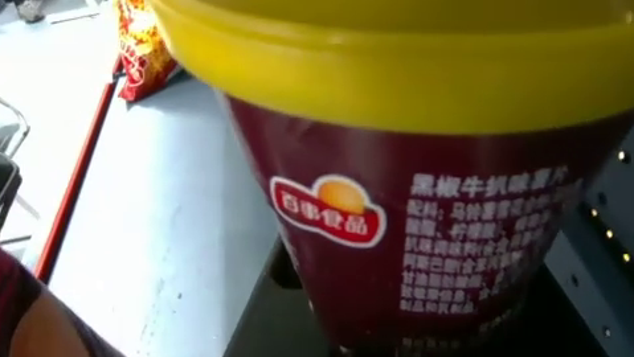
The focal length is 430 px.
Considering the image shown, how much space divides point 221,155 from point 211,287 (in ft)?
0.367

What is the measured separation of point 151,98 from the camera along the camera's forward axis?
40.9 centimetres

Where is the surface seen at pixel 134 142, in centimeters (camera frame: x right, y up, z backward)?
(-14.8, 3.0, -36.8)

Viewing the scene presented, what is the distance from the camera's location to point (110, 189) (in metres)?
0.336

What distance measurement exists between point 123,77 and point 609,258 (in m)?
0.433

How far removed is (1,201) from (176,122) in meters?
0.274

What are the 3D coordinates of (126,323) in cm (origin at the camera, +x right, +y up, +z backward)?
(-10.8, -8.3, -25.9)

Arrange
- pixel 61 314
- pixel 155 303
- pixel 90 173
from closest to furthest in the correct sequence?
pixel 61 314 < pixel 155 303 < pixel 90 173

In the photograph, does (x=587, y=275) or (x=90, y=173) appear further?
(x=90, y=173)

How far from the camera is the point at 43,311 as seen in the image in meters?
0.159

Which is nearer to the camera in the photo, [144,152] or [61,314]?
[61,314]

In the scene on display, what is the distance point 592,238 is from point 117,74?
1.443ft

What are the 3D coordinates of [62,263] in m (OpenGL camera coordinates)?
(-0.164, -0.056, -0.297)

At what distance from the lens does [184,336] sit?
0.246 metres

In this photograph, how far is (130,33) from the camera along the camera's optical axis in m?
0.406

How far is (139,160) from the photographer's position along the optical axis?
35.1cm

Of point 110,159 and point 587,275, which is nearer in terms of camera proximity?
point 587,275

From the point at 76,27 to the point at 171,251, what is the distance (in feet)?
7.881

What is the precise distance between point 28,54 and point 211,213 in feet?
7.725

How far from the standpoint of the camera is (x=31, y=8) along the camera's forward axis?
2.554 metres

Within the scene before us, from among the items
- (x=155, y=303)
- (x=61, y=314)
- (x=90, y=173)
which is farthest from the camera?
(x=90, y=173)

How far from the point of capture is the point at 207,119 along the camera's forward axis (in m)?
0.371

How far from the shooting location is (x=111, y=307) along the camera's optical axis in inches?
10.54
